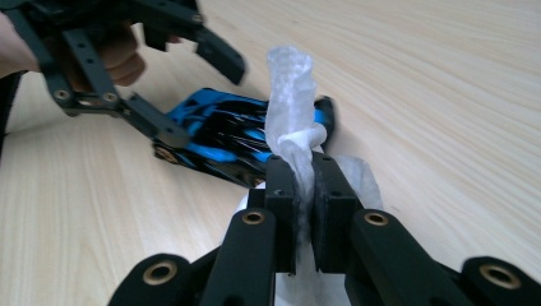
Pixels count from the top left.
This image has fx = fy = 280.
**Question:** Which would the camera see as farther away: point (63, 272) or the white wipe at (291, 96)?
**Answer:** Point (63, 272)

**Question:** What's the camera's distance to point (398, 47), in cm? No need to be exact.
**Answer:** Approx. 25 cm

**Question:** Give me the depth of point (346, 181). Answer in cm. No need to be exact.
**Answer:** Approx. 8 cm

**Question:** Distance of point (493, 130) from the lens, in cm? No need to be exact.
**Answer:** Approx. 18 cm

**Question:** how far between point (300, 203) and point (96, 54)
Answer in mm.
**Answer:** Approx. 147 mm

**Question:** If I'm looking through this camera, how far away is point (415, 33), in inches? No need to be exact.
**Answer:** Approx. 10 in

